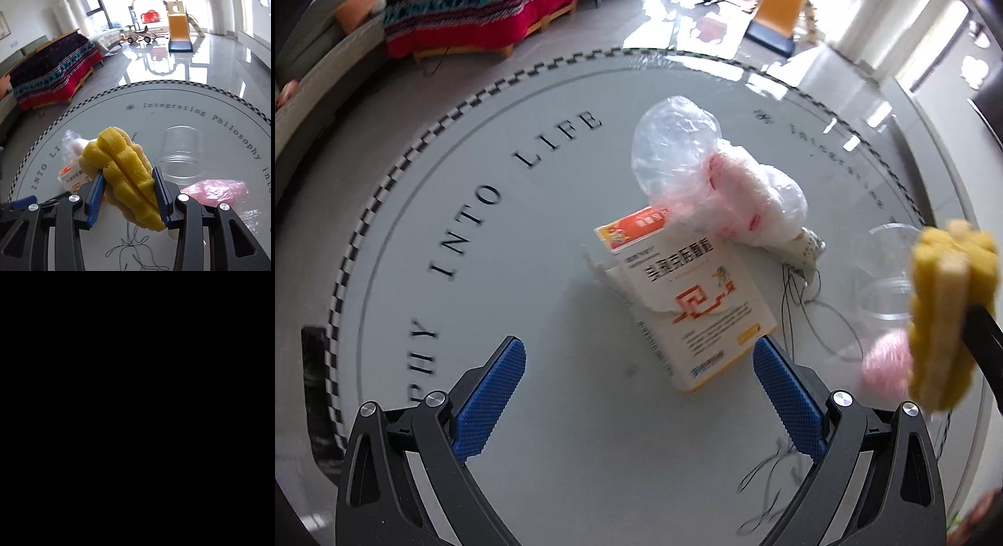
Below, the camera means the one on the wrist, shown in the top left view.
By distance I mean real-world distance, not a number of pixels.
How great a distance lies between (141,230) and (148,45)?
261.8 centimetres

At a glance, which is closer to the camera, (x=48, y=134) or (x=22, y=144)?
(x=48, y=134)

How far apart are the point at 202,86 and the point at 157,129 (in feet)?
0.686

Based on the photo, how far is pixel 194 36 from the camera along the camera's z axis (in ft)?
7.213

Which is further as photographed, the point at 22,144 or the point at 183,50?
the point at 183,50

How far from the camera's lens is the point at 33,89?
3.852ft

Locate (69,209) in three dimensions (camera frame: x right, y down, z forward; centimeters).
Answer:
(-3.6, 4.1, 6.4)

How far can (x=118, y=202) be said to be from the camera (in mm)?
117

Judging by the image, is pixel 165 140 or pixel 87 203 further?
pixel 165 140

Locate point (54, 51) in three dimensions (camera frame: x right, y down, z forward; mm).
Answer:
(-743, -789, 989)

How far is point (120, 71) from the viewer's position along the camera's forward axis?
1.572m

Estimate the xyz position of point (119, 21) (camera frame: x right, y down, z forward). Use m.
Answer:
(-0.355, -2.868, 2.701)

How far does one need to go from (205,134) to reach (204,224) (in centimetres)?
23.7

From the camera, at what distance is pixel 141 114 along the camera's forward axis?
0.352m

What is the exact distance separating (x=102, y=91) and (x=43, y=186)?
1.201 metres

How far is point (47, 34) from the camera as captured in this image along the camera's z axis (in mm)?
2189

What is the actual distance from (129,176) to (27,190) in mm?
343

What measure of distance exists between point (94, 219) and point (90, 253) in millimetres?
182

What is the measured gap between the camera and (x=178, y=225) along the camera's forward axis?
6.5 centimetres

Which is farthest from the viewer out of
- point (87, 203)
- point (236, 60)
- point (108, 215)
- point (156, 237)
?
point (236, 60)

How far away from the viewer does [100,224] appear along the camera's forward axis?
7.97 inches

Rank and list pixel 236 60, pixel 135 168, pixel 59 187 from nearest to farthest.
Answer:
pixel 135 168 → pixel 59 187 → pixel 236 60

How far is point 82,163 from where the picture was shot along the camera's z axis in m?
0.120
